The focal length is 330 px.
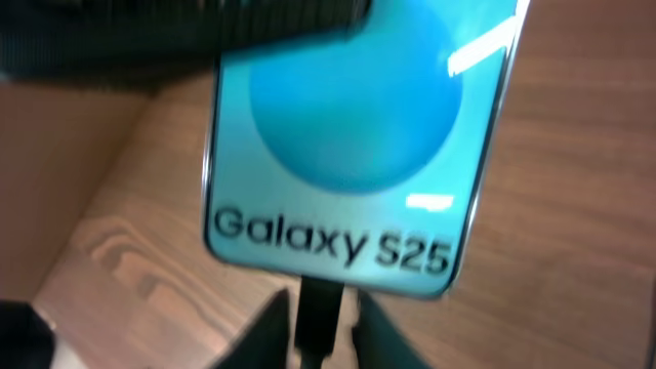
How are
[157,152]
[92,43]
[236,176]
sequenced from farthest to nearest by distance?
[157,152]
[236,176]
[92,43]

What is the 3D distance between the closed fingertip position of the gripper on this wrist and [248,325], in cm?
41.1

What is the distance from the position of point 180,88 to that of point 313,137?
2.621 feet

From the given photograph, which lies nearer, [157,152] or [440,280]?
[440,280]

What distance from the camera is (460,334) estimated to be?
346mm

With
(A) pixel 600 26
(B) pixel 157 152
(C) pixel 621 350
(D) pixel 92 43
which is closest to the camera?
(D) pixel 92 43

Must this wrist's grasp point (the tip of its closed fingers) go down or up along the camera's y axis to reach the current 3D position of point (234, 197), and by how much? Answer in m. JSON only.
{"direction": "up", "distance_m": 0.031}

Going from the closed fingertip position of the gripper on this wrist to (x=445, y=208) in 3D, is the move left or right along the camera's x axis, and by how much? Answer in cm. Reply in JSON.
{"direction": "right", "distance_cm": 3.0}

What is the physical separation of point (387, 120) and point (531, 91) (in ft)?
1.400

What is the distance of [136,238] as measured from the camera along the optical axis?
24.90 inches

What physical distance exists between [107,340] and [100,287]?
107 millimetres

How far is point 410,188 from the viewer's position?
0.081m

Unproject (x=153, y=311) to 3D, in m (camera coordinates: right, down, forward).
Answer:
(-0.282, 0.210, 0.544)

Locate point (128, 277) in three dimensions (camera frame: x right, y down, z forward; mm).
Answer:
(-357, 171, 602)

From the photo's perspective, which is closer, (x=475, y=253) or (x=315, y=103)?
(x=315, y=103)

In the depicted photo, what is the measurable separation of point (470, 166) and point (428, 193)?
0.039ft

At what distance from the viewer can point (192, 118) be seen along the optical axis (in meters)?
0.706

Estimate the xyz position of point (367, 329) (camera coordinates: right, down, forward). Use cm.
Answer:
(0.9, 3.1, 7.0)

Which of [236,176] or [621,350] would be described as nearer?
[236,176]

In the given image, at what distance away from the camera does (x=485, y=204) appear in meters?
0.386

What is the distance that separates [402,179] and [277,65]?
4.1 cm

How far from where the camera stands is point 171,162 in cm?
67.7

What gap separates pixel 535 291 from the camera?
0.332 metres

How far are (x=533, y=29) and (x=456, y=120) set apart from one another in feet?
1.599

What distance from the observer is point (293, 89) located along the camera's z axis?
3.20 inches

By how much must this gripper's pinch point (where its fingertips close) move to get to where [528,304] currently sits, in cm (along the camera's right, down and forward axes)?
(20.5, 8.7, 23.6)

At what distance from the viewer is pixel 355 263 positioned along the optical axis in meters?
0.085
